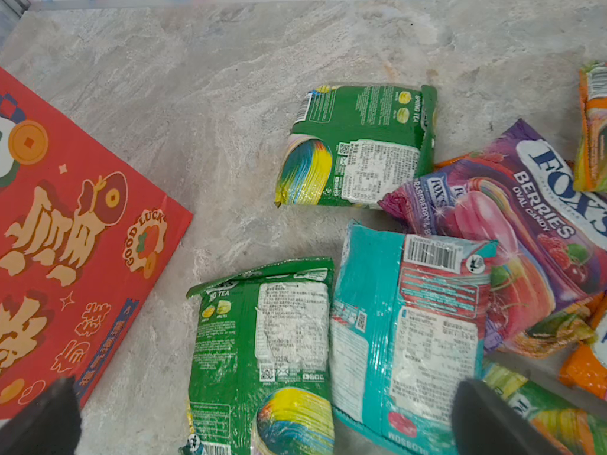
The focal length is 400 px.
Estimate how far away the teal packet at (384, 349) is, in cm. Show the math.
Physical size: about 10.5 cm
Opposite edges: (331, 342), (482, 364)
Size in pixels = sqrt((482 - 331)^2 + (364 - 342)^2) = 153 px
Distance from the camera = focal length * physical size / size in pixels = 400 * 10.5 / 153 = 27.5 cm
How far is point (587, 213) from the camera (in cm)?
28.1
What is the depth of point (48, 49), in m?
0.671
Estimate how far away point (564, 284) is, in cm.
26.0
